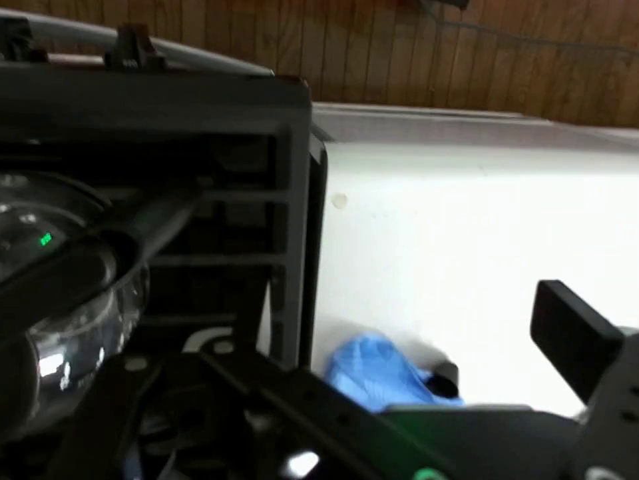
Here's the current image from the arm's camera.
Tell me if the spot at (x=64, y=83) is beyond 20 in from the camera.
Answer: No.
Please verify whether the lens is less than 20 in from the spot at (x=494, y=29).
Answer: No.
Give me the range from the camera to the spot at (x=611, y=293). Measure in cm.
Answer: Approximately 48.7 cm.
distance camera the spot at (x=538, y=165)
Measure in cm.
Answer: Approximately 42.6 cm.
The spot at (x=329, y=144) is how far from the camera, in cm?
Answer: Approximately 40.9 cm.
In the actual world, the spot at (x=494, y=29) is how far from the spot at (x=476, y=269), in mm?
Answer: Approximately 1167 mm.
